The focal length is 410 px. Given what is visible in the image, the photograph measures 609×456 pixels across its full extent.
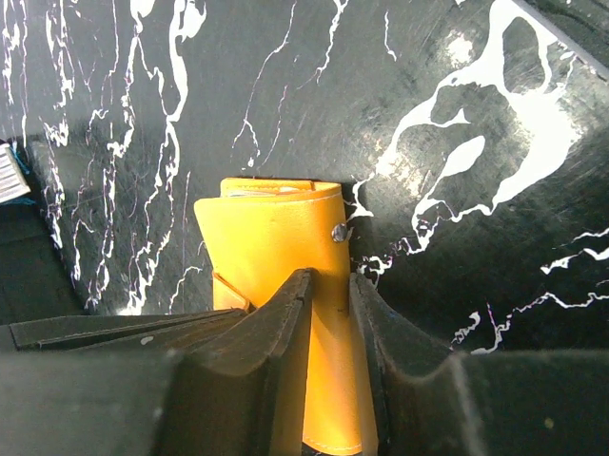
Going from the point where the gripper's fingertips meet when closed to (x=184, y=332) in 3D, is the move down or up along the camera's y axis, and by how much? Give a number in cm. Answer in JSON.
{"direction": "down", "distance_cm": 2.0}

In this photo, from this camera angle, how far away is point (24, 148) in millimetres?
466

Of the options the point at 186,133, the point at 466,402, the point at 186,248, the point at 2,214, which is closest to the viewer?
the point at 466,402

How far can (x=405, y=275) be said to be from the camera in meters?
0.14

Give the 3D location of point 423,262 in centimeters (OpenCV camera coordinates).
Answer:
(3.8, 1.1, 12.8)

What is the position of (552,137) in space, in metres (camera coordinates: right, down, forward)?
(0.059, -0.022, 0.093)

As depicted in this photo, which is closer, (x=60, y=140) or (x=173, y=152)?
(x=173, y=152)

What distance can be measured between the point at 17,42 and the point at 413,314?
0.43m

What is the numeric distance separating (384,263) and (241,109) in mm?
90

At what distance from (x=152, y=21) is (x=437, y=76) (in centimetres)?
16.1

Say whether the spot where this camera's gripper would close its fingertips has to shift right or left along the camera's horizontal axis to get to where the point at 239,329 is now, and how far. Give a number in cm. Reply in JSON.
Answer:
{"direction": "left", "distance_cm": 2.4}

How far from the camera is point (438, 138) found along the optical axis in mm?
114

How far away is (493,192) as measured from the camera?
0.11 m

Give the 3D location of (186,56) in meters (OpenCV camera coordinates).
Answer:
(-0.055, -0.080, 0.196)

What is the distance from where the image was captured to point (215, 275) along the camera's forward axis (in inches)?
7.60

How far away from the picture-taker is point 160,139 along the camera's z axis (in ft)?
0.77

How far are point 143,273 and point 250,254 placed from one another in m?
0.17

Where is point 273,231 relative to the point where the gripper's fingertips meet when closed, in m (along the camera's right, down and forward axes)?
(-0.020, -0.018, 0.005)

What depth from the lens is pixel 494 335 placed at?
0.12 metres

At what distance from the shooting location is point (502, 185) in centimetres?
10.4

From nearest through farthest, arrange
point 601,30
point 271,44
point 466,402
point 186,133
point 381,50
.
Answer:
point 466,402 < point 601,30 < point 381,50 < point 271,44 < point 186,133

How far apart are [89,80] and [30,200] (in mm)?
253

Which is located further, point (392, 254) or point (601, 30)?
point (392, 254)

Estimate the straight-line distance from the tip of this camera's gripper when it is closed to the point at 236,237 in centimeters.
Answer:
4.5

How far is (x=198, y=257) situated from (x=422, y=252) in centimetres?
14.7

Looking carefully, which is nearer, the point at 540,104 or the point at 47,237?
the point at 540,104

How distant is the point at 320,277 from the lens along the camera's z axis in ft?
0.49
